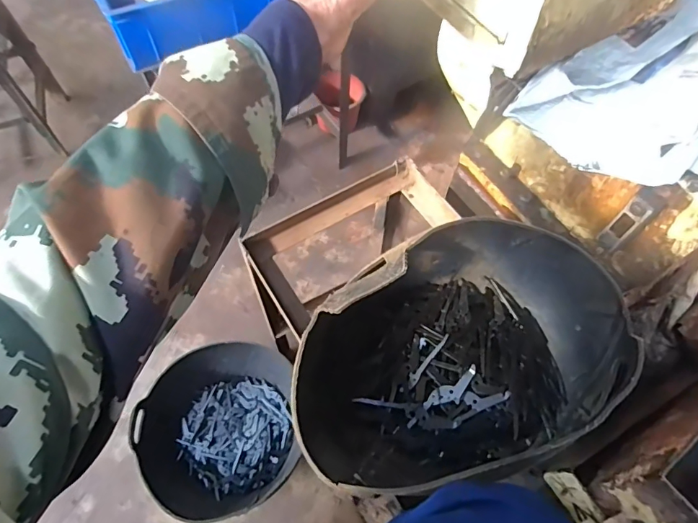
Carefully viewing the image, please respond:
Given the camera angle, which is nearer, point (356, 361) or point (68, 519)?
point (356, 361)

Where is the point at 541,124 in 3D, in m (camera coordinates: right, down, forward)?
(0.252, -0.179, 0.562)

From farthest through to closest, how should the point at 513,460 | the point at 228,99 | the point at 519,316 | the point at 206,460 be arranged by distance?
1. the point at 206,460
2. the point at 519,316
3. the point at 513,460
4. the point at 228,99

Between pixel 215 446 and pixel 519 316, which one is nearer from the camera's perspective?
pixel 519 316

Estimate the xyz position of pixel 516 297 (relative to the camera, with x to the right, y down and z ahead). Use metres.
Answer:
(0.276, 0.059, 0.713)

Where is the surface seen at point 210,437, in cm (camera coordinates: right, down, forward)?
(-38.1, 48.5, 120.4)

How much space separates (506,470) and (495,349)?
0.749 feet

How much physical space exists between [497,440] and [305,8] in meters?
0.562

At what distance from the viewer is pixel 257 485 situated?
1157 millimetres

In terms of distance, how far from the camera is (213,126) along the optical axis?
0.262 metres

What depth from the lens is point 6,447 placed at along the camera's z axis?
0.169 metres

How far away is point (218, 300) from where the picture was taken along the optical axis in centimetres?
151.7

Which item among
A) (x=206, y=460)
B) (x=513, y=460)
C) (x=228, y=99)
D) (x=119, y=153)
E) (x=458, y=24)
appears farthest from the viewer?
(x=206, y=460)

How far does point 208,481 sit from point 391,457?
0.783 meters

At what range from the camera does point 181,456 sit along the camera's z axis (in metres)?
1.178

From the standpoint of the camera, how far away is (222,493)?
1142 mm

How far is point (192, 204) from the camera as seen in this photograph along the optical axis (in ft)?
0.817

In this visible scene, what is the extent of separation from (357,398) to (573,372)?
313 millimetres

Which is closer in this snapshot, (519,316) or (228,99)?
(228,99)

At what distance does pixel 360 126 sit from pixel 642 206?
149.8 cm

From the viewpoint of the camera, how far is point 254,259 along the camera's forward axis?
786 millimetres

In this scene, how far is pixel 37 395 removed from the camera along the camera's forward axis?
182 mm

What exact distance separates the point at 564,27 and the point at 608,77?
0.726ft
